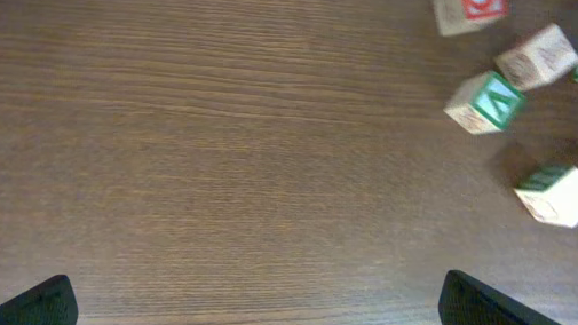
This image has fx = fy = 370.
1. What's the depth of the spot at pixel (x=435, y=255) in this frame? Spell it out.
two hundred eighty-four millimetres
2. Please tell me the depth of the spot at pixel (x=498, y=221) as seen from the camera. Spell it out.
two hundred ninety-two millimetres
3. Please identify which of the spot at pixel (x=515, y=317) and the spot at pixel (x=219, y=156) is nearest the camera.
the spot at pixel (x=515, y=317)
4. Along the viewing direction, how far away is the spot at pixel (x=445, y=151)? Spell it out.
two hundred eighty-seven millimetres
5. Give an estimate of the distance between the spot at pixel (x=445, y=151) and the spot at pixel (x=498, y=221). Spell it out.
sixty-seven millimetres
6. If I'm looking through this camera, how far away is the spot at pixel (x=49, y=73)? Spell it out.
two hundred forty-seven millimetres
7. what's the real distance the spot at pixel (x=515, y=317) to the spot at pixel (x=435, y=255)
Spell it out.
two hundred twenty-four millimetres
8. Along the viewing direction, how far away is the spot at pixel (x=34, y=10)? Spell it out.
two hundred forty-seven millimetres
